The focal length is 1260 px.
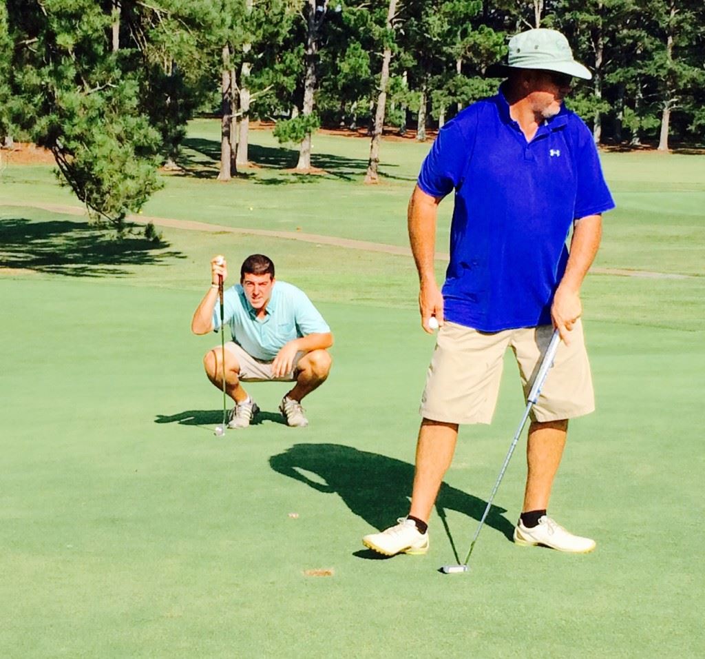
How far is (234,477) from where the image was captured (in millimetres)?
6188

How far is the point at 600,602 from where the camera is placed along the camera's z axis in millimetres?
4168

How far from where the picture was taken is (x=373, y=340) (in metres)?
13.2

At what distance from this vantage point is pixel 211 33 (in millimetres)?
23219

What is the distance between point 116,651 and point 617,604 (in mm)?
1620

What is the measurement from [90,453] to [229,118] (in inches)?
1712

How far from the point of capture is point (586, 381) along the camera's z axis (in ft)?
16.3

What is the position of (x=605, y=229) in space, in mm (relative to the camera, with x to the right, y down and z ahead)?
(6770, -2662, 33844)

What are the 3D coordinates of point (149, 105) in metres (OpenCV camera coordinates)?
(-3.96, -4.37, 24.67)

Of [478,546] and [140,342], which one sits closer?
[478,546]

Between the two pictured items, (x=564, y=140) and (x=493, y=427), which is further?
(x=493, y=427)

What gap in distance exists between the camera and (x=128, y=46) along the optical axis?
24.7 m

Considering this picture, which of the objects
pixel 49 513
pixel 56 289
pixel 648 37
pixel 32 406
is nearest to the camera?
pixel 49 513

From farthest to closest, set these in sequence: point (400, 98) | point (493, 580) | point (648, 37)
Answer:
point (648, 37) > point (400, 98) > point (493, 580)

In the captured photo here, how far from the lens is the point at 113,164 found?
22.6m

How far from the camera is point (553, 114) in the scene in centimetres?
470

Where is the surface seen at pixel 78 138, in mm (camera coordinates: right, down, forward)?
(-4877, -3384, 22484)

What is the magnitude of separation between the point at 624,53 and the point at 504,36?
2681 centimetres

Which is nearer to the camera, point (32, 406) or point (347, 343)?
point (32, 406)

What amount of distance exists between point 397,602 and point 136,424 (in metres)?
4.16

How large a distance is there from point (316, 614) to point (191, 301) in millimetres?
12646

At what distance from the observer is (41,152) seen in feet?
191

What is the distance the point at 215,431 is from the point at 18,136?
624 inches
